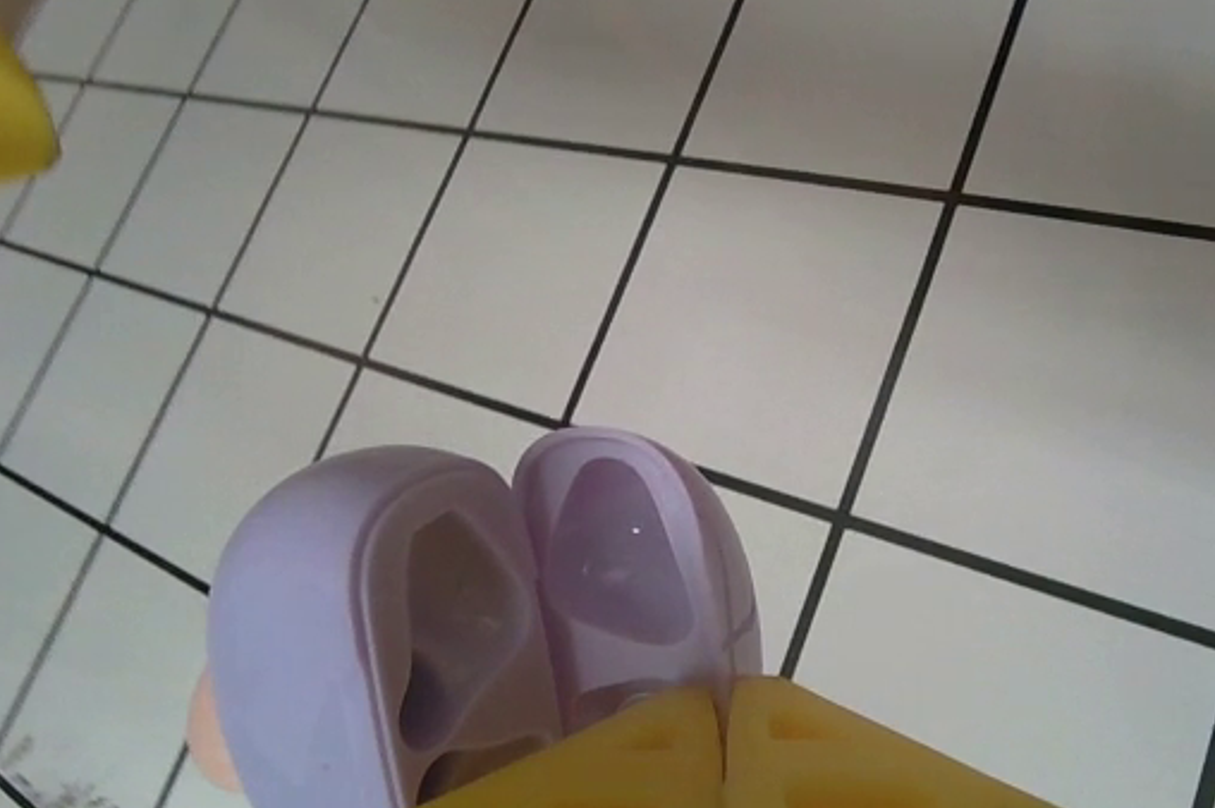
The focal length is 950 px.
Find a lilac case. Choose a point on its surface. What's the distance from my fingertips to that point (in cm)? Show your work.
Where the fingertips would meet: at (723, 738), depth: about 9.3 cm
Lilac case: at (419, 620), depth: about 8.5 cm
Ahead = object depth - fingertip depth = 8.5 - 9.3 = -0.8 cm
Right of the fingertips: about -2.8 cm
Down from the fingertips: about -1.4 cm
Distance = sqrt(ahead^2 + right^2 + down^2) = sqrt((-0.8)^2 + (-2.8)^2 + (-1.4)^2) = 3.2 cm
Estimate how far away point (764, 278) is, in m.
0.30
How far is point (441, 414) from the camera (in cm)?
33.3
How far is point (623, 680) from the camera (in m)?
0.10
